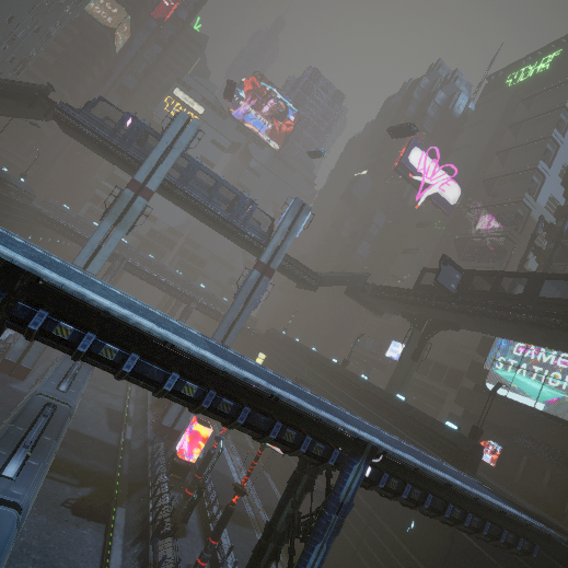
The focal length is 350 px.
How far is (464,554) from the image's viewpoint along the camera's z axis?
21252 mm

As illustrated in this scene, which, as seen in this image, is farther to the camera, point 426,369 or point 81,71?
point 81,71

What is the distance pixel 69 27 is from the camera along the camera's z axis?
228 ft

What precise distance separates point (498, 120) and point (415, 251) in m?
29.0

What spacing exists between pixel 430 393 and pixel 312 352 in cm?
1614

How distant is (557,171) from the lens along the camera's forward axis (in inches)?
2046

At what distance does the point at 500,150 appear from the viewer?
58710 millimetres

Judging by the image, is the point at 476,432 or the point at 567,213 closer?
the point at 476,432

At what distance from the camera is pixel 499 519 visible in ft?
54.7

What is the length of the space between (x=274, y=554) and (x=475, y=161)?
68.3 meters

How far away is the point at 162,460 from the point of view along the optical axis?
28974 mm

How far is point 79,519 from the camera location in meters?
21.5

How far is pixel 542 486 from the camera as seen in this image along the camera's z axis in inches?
1121

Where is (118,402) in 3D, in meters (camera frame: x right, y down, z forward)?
(-17.86, 12.60, 39.07)

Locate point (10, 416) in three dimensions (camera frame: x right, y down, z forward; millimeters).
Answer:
(-18580, 8880, 24696)

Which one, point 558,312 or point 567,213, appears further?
point 567,213

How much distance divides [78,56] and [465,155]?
81.6 metres

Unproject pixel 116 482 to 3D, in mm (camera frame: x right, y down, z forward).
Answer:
(-11887, 13946, 26077)

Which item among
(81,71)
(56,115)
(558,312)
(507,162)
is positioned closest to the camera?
(558,312)

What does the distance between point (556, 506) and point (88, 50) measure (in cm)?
10085

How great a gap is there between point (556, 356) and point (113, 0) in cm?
9952

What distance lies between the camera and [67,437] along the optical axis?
28150 millimetres

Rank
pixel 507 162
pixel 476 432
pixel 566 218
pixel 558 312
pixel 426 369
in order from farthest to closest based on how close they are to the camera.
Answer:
pixel 507 162 → pixel 426 369 → pixel 566 218 → pixel 476 432 → pixel 558 312
